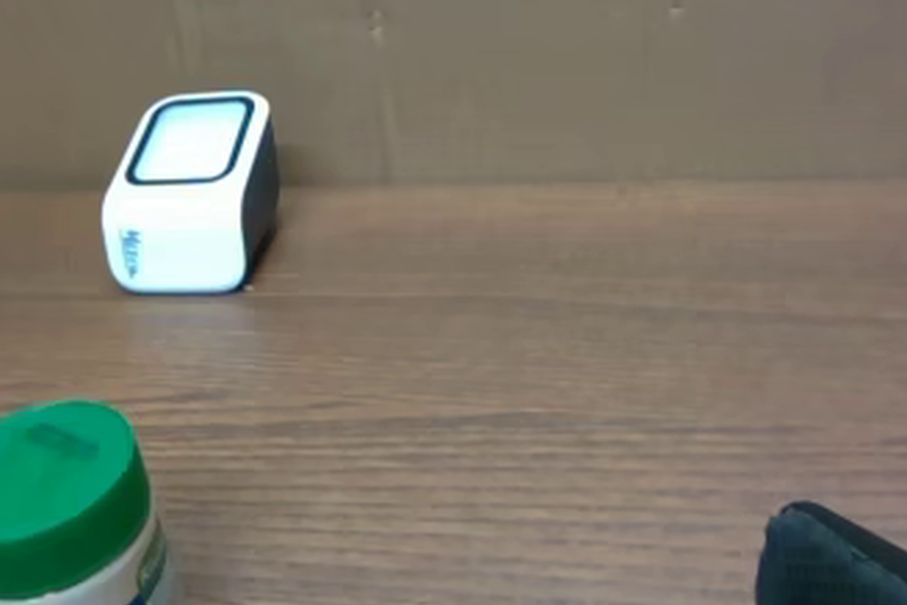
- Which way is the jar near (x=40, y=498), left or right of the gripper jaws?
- Hmm, left.
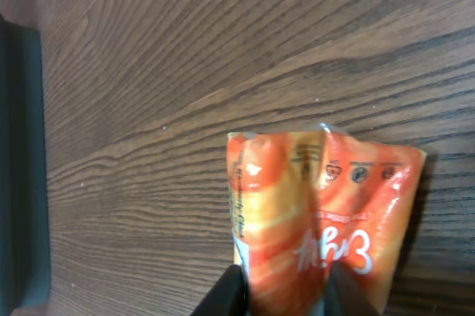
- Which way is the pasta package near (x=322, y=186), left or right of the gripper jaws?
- Hmm, right.
